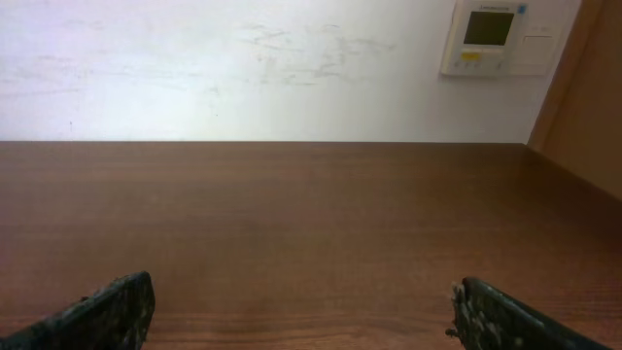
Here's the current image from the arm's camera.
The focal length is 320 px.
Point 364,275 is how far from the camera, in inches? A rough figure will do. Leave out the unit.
13
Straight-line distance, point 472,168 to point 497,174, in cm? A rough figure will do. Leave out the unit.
4
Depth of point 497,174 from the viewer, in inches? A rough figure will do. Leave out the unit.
22
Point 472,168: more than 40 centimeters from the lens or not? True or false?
True.
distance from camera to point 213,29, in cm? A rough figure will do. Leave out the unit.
52
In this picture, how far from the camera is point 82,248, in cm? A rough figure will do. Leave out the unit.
34
